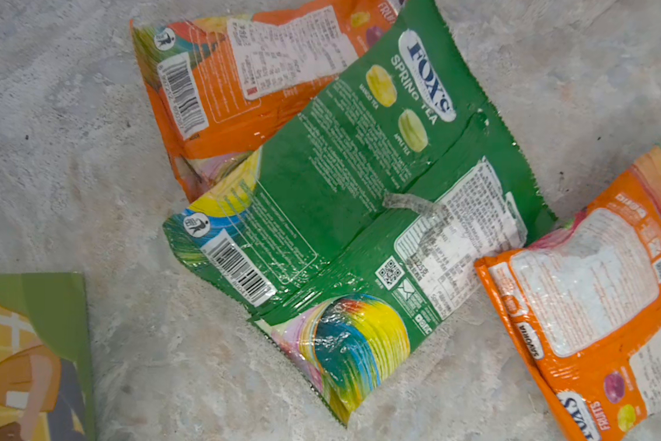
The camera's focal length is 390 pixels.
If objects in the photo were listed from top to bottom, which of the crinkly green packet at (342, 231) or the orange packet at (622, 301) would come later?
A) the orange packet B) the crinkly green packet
A)
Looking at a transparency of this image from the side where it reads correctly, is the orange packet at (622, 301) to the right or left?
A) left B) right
B)
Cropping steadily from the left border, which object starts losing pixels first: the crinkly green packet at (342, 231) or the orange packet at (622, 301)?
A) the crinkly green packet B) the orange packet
A)
